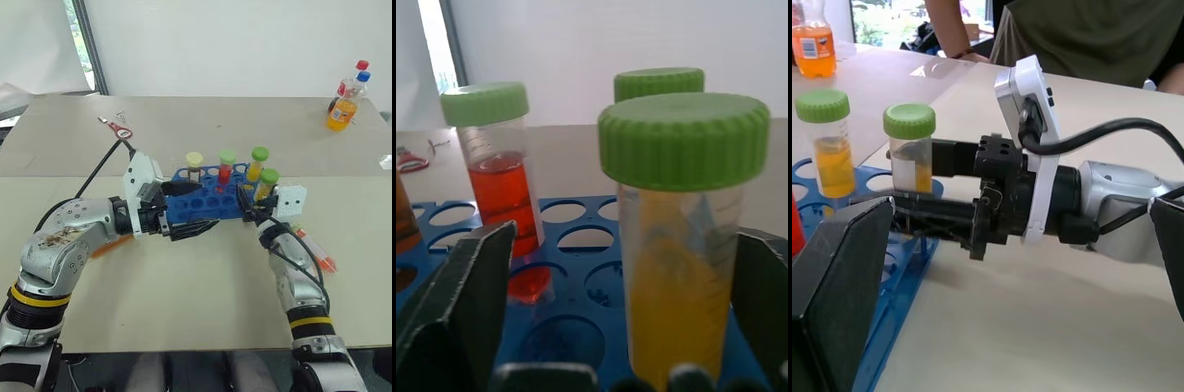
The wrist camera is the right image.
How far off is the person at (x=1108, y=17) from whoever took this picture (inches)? Close to 30.9 in.
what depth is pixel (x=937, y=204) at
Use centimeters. About 23.8 cm.
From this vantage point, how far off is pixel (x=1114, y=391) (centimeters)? About 23.0 cm from the camera.
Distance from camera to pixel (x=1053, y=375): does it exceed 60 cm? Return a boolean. false
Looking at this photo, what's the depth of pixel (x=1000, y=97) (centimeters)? It's about 21.2 cm away.
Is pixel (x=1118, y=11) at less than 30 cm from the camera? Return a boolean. false
